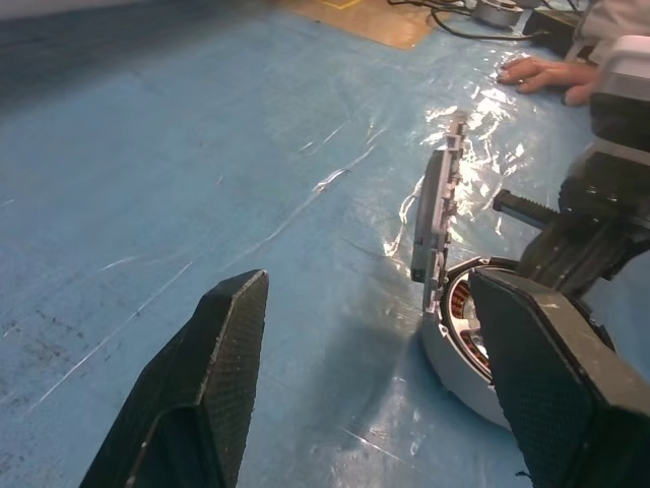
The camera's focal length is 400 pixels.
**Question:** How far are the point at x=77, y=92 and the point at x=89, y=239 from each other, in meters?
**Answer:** Best guess: 0.196 m.

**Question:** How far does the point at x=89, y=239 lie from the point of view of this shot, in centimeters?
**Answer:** The point at x=89, y=239 sits about 24.0 cm away.

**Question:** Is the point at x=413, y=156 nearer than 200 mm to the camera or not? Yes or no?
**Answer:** no

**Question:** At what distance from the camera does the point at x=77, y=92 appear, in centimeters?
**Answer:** About 35.5 cm from the camera.

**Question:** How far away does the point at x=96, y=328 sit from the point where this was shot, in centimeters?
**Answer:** It's about 20.0 cm away.

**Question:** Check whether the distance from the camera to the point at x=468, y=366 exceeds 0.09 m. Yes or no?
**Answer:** yes

